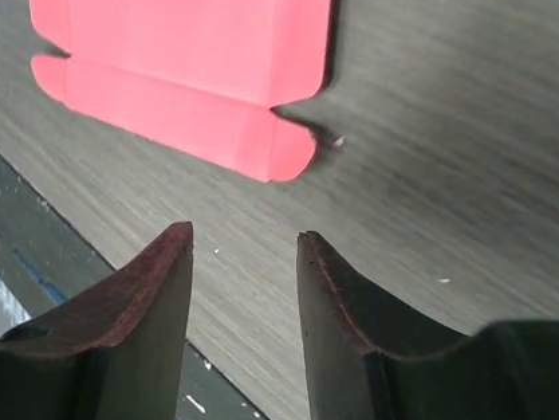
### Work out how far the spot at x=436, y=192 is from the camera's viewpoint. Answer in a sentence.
The scene depth at the spot at x=436, y=192 is 0.143 metres.

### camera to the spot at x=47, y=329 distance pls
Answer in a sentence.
Looking through the camera, the spot at x=47, y=329 is about 0.074 metres away.

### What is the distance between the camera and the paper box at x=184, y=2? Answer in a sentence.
The scene depth at the paper box at x=184, y=2 is 0.177 metres.

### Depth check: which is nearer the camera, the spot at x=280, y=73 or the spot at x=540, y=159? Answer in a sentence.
Measured from the camera, the closer of the spot at x=280, y=73 and the spot at x=540, y=159 is the spot at x=540, y=159.

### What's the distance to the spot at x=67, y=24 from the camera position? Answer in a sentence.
The camera's distance to the spot at x=67, y=24 comes out to 0.224 metres.

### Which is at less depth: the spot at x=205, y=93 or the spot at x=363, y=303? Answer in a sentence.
Between the spot at x=363, y=303 and the spot at x=205, y=93, the nearer to the camera turns out to be the spot at x=363, y=303.

